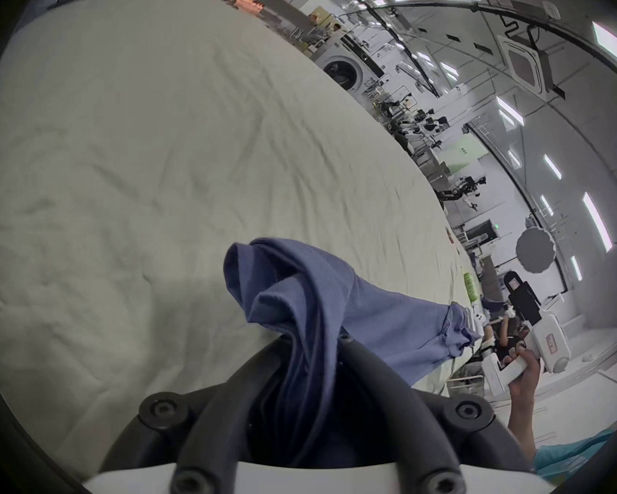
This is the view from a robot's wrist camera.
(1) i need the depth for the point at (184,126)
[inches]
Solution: 5.5
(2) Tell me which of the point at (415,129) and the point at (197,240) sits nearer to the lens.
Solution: point at (197,240)
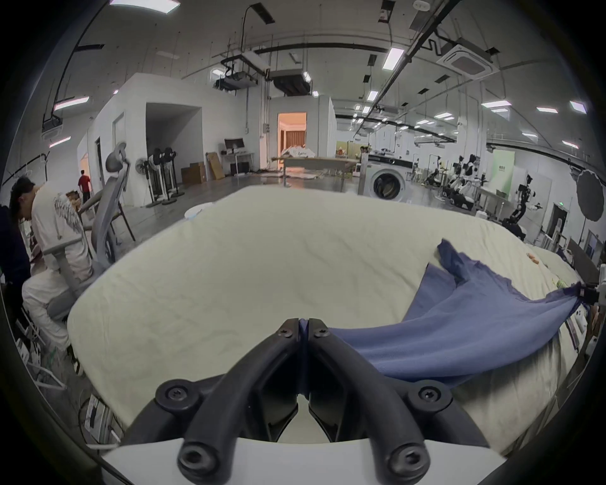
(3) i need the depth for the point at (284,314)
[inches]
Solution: 10.3
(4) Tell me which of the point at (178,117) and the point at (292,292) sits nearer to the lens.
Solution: point at (292,292)
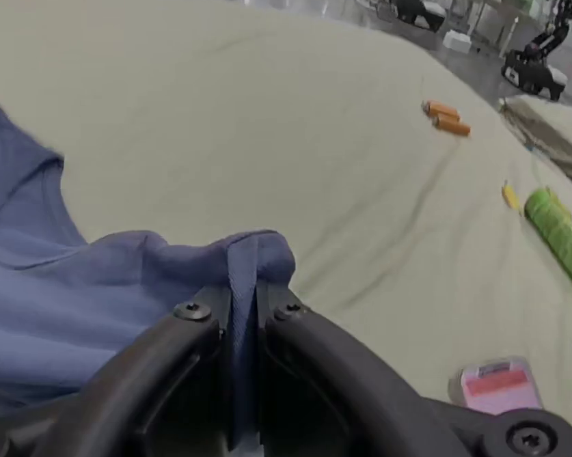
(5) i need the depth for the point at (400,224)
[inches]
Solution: 15.9
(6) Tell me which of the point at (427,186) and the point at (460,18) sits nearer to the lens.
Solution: point at (427,186)
